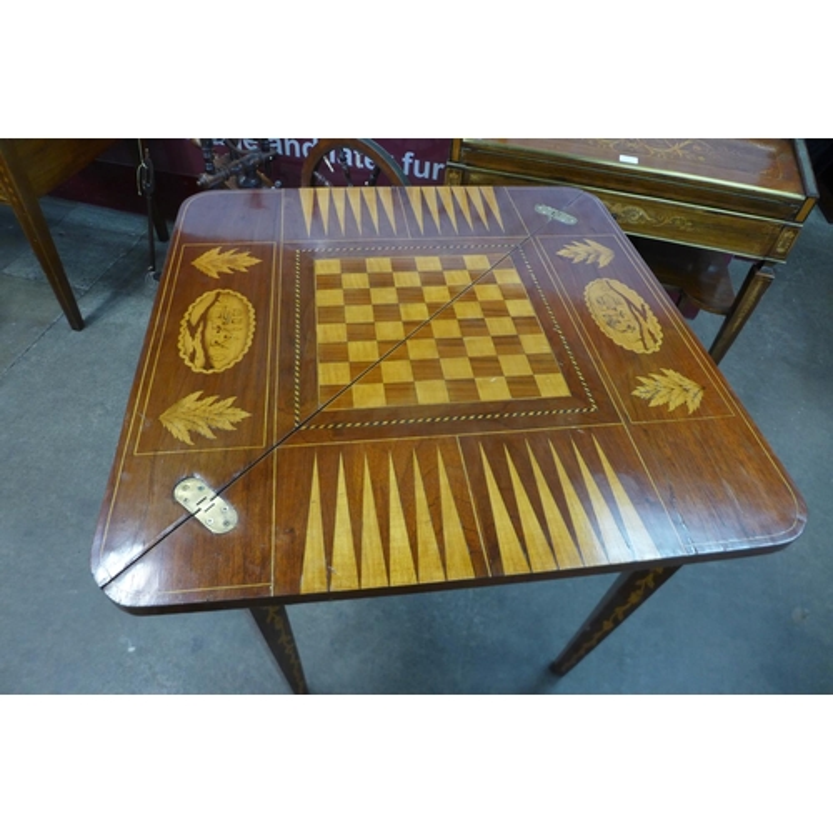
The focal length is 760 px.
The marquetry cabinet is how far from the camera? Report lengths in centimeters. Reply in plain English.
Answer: That's 137.7 centimetres.
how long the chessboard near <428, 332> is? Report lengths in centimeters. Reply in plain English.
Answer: I make the chessboard near <428, 332> about 30.7 centimetres.
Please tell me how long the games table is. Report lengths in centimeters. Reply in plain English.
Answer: I make the games table about 75.1 centimetres.
